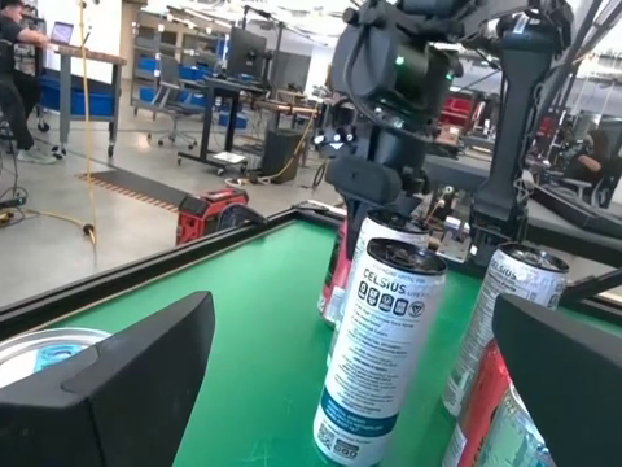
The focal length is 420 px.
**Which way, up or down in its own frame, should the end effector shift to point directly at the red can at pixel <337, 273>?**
Down

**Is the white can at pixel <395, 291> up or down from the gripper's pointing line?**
Down

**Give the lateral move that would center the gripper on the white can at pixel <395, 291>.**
1.4 in right

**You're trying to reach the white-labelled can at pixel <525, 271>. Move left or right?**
Right

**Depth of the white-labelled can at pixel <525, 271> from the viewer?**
Approximately 11.8 in

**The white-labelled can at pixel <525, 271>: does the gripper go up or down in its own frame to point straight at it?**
Down

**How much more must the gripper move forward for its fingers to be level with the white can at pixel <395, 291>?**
Approximately 4.8 in

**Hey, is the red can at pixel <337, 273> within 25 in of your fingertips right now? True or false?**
True

